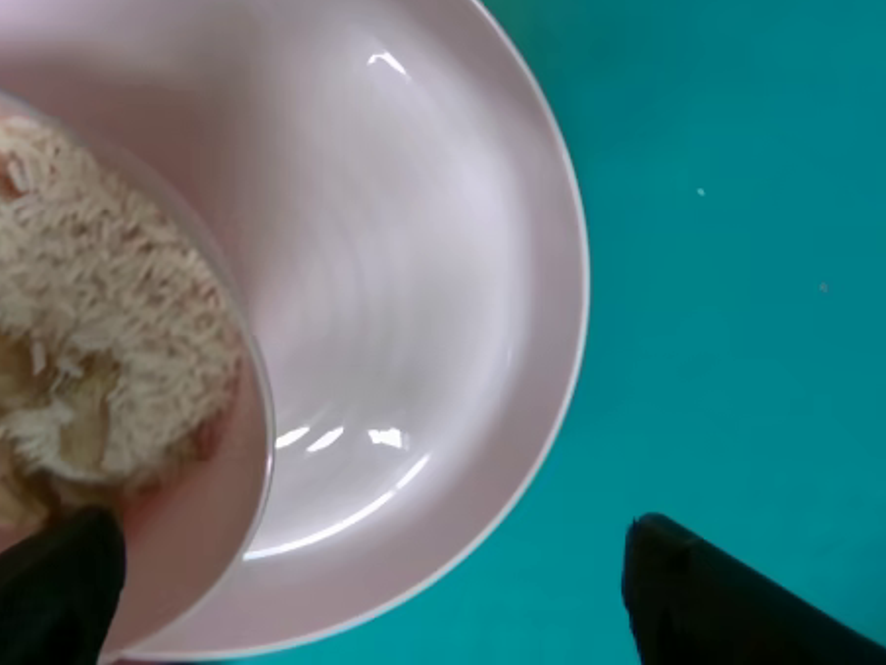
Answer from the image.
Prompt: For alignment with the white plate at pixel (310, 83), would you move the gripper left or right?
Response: Left

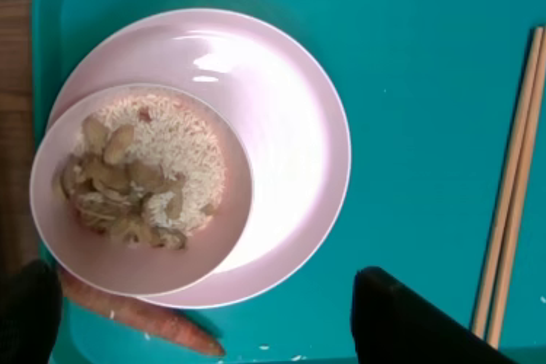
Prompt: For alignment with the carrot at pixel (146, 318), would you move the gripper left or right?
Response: Left

